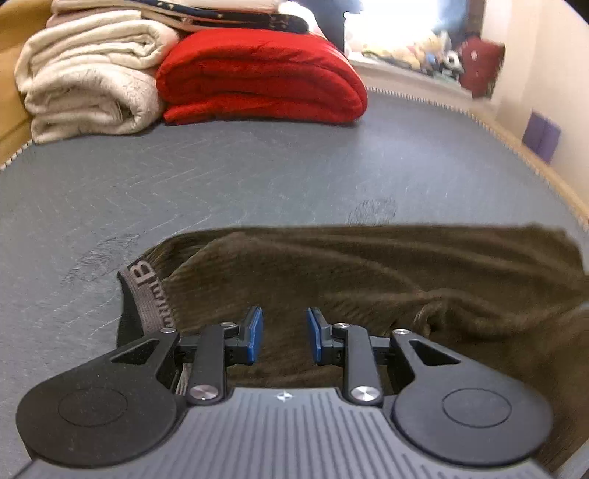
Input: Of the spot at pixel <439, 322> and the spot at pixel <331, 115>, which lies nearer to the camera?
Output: spot at pixel <439, 322>
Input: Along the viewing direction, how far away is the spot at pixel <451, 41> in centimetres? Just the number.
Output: 117.4
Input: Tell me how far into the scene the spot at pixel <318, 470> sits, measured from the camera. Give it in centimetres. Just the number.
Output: 3.9
